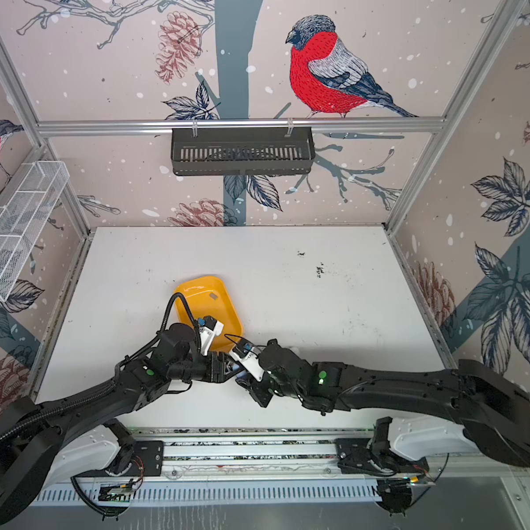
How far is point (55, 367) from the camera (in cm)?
90.8
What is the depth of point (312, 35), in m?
0.802
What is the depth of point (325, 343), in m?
0.930
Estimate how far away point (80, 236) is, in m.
1.266
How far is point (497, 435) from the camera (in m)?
0.411
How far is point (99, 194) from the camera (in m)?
1.168
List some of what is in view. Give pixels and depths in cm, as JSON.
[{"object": "black hanging wire basket", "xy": [241, 151], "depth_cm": 105.8}, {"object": "aluminium top crossbar", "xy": [29, 126], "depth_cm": 92.6}]
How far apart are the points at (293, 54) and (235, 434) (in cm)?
98.6
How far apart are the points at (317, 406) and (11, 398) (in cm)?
79.2
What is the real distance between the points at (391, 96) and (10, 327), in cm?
122.7
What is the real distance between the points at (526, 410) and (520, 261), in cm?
38.8
